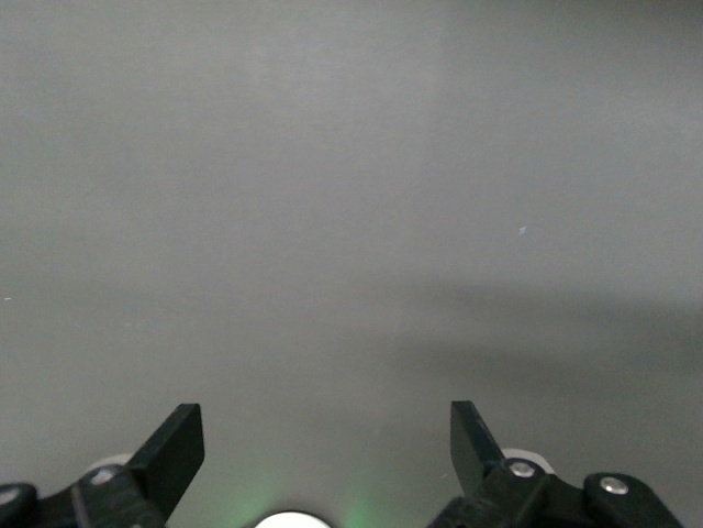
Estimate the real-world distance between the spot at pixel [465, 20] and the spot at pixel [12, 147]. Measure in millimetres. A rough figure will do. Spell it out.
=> Five hundred ninety-two millimetres
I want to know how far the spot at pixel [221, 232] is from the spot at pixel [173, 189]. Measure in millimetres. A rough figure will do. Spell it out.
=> Eighty-two millimetres
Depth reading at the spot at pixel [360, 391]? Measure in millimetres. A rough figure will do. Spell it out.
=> Five hundred eighty-three millimetres
